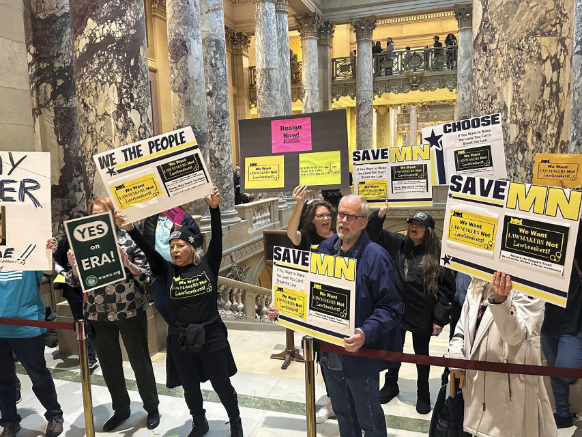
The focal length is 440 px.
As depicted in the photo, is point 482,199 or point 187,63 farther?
point 187,63

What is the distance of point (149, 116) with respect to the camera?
5306 millimetres

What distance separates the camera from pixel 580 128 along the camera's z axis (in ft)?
31.4

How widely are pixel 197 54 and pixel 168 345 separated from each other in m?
7.47

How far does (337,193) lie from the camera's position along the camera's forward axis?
17.9ft

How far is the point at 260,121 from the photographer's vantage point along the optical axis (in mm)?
4368

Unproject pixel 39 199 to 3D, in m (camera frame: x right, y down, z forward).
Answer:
(-2.04, -0.16, 3.60)

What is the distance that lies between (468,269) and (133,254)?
116 inches

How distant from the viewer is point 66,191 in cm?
755

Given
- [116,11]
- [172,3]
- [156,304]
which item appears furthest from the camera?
[172,3]

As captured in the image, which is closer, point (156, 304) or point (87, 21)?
point (156, 304)

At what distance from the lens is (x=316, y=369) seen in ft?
17.3

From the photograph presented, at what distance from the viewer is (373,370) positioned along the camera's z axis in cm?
287

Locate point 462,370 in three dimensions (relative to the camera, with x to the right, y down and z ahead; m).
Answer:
(1.05, 0.93, 2.66)

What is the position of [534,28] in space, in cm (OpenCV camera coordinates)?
(191, -149, 338)

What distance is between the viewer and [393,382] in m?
4.23

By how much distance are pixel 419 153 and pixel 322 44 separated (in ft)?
57.7

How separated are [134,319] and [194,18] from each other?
7.51 metres

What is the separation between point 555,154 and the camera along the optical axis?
11.9 ft

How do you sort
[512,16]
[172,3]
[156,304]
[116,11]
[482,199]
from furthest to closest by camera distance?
[172,3], [116,11], [156,304], [512,16], [482,199]

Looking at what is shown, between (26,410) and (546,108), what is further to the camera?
(26,410)

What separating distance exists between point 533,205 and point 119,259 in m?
2.93

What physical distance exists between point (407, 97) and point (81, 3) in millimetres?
19697
